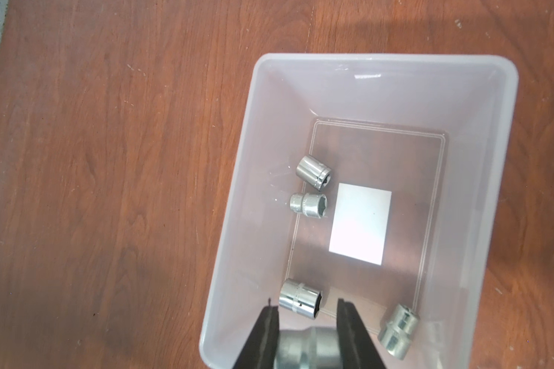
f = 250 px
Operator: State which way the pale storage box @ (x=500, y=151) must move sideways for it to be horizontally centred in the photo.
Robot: Left.
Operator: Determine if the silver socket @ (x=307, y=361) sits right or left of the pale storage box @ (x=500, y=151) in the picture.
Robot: Left.
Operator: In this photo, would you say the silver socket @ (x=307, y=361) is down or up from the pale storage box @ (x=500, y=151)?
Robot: Down.
